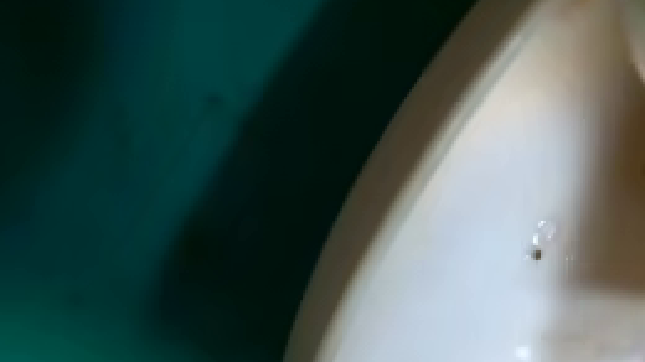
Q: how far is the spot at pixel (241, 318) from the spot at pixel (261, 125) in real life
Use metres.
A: 0.028m
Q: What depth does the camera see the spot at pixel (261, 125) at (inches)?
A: 3.6in
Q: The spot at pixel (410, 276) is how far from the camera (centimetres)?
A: 10.0cm
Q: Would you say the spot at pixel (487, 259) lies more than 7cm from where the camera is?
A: yes
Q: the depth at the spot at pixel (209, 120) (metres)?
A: 0.089m
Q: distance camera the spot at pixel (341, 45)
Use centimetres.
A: 8.9cm
